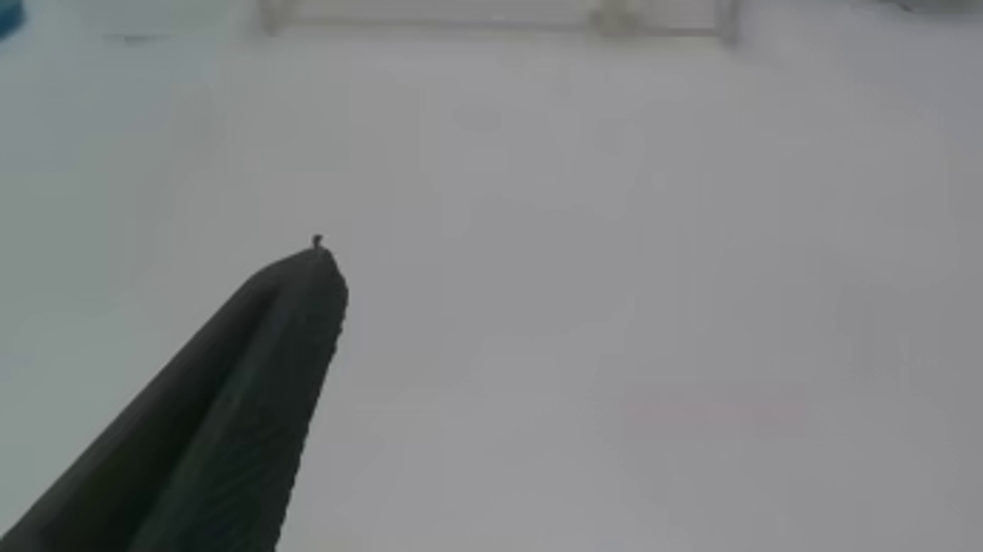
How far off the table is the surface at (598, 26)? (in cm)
0.0 cm
